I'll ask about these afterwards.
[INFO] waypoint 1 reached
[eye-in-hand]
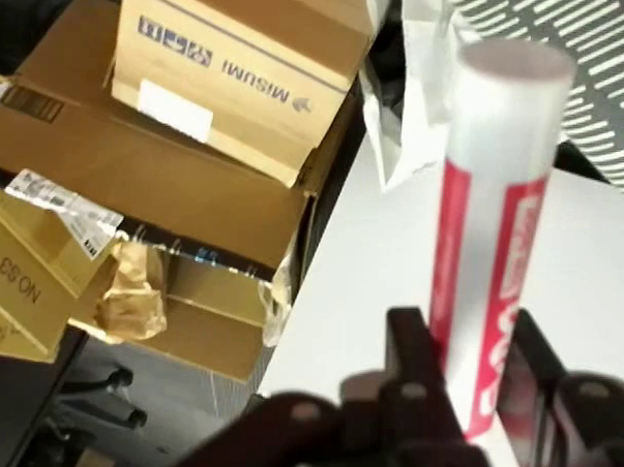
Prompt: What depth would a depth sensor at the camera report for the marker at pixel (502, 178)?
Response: 11.7 centimetres

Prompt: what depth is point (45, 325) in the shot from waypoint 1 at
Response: 107.8 centimetres

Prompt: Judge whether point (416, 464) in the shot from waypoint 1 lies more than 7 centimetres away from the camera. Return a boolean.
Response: true

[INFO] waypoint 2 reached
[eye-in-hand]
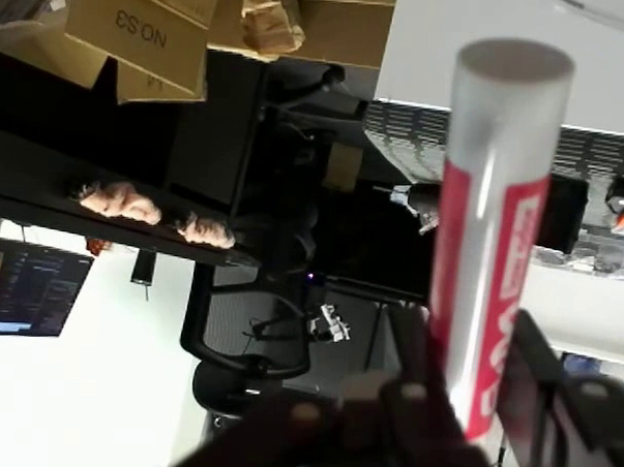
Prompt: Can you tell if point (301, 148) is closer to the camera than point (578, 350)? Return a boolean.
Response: false

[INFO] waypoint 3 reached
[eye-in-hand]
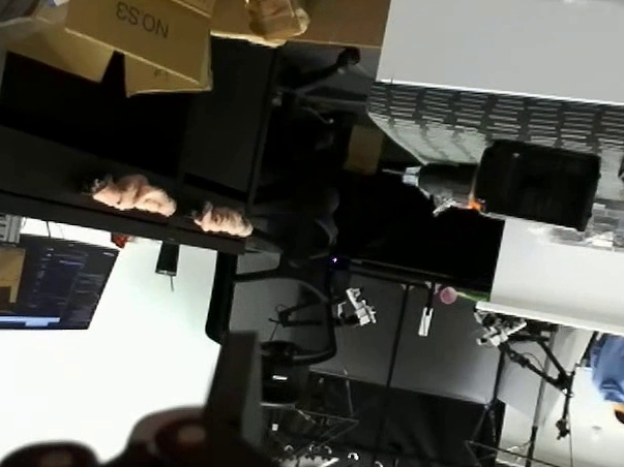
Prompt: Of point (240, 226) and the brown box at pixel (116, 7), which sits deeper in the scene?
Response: point (240, 226)

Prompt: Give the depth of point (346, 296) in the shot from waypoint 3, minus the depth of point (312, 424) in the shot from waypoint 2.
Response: 321.0 centimetres

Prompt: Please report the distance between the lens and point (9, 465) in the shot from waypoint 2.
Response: 340.9 centimetres

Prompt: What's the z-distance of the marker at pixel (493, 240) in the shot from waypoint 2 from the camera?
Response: 12.6 centimetres

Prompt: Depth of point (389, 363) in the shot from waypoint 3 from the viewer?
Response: 430.4 centimetres

